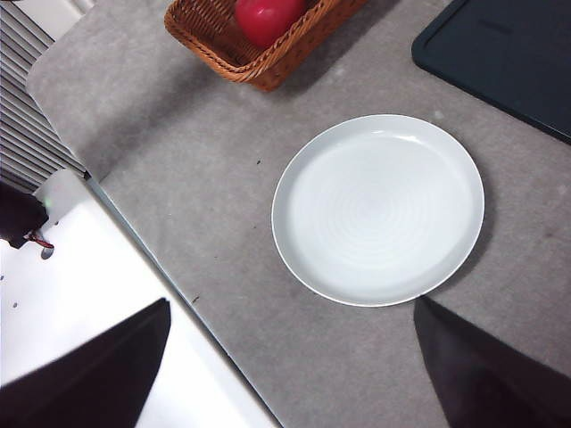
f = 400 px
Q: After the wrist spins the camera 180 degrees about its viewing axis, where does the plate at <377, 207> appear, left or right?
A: left
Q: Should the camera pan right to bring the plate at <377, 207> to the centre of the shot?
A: yes
